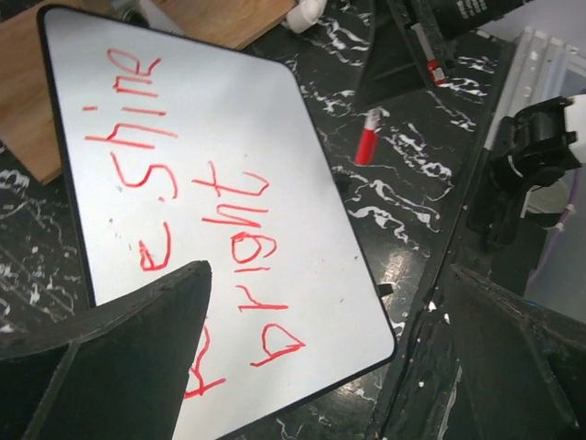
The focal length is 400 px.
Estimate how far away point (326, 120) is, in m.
0.569
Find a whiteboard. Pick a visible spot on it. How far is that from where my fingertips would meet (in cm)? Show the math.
Where the fingertips would meet: pixel (325, 271), depth ≈ 14.9 cm
Whiteboard: pixel (200, 181), depth ≈ 38.4 cm
Ahead = object depth − fingertip depth = 38.4 − 14.9 = 23.5 cm
Right of the fingertips ≈ -12.5 cm
Down from the fingertips ≈ -5.9 cm
Total distance = √(ahead² + right² + down²) = √(23.5² + (-12.5)² + (-5.9)²) = 27.3 cm
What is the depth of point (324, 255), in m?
0.446
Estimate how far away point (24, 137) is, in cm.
48.5
